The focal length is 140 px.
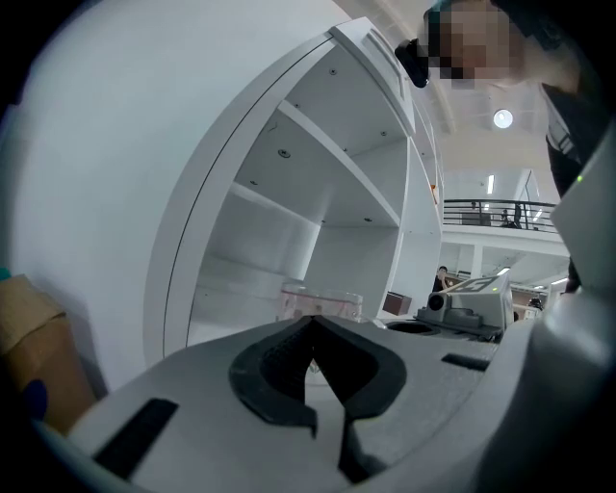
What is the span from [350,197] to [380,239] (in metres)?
0.112

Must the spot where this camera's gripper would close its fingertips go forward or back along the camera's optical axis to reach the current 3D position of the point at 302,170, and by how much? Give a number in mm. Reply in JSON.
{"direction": "forward", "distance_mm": 64}

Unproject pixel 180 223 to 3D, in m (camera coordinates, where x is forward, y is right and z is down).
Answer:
(0.069, -0.075, -0.013)

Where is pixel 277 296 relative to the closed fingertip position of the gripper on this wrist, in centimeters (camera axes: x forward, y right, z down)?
(25.2, -8.9, 7.9)

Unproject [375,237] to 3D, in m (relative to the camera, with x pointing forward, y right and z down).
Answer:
(0.271, 0.132, -0.016)

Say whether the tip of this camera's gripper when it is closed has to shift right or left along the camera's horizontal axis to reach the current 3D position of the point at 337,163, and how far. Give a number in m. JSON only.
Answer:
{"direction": "right", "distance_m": 0.022}

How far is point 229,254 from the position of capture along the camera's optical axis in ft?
1.001

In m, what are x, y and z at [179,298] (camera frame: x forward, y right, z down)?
(0.071, -0.081, 0.033)

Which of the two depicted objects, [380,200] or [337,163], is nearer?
[337,163]

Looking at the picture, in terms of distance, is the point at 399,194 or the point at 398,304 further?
the point at 398,304

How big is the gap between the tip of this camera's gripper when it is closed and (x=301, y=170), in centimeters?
16.3

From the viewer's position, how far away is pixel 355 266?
287mm

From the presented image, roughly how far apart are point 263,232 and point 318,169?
233mm

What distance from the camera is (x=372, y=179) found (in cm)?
31.8

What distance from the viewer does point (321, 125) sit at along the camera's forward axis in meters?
0.327

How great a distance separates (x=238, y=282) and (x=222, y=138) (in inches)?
11.60

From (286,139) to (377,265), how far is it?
0.793ft

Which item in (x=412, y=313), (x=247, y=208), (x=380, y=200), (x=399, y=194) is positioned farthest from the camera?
(x=412, y=313)

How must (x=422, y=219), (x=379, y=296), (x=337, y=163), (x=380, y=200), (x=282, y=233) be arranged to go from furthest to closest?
1. (x=422, y=219)
2. (x=282, y=233)
3. (x=379, y=296)
4. (x=380, y=200)
5. (x=337, y=163)

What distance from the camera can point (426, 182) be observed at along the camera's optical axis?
0.388 m

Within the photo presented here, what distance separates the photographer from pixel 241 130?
80 millimetres

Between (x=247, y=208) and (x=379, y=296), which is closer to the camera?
(x=379, y=296)

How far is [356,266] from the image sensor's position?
28.5 cm

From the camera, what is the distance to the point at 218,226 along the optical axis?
0.287 m

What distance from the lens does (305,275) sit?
0.397 meters

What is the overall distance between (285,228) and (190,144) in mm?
285

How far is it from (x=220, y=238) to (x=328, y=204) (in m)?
0.239
